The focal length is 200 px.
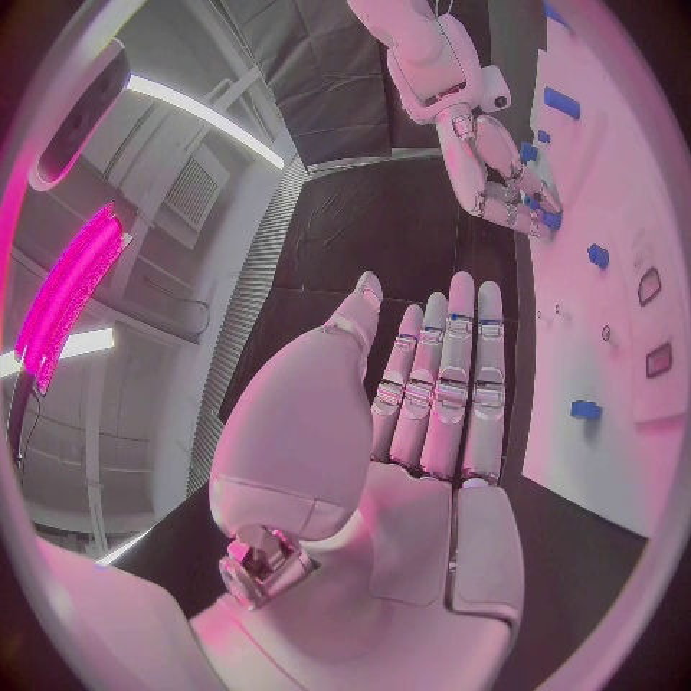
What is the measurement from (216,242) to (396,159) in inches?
70.60

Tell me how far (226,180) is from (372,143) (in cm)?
179.5

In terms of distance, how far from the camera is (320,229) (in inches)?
41.51

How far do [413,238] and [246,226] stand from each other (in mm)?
1525

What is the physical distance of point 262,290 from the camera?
3.923 feet

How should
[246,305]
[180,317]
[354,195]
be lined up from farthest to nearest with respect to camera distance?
[180,317]
[246,305]
[354,195]

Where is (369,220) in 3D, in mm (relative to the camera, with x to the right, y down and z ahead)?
(104, -524, 916)

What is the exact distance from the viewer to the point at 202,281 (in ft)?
5.100

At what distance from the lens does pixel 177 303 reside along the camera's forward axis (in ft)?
5.127

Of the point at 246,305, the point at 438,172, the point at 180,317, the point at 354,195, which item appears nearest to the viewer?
the point at 438,172

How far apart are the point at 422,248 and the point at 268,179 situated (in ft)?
5.894

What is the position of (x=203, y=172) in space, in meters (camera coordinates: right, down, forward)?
(-1.547, -1.496, 1.392)

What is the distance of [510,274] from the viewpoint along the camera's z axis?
576 millimetres

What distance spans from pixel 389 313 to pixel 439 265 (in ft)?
0.868

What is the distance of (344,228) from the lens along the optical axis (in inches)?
38.35

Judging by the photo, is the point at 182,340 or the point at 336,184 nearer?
the point at 336,184

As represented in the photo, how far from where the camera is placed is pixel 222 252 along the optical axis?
156.0 cm

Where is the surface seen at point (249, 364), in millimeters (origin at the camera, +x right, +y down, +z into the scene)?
(-561, 79, 1008)

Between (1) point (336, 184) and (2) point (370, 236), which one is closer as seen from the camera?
(2) point (370, 236)

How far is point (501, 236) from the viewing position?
0.614 metres

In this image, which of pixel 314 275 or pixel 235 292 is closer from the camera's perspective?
pixel 314 275

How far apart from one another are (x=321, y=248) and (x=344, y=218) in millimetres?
190

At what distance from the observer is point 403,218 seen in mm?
833
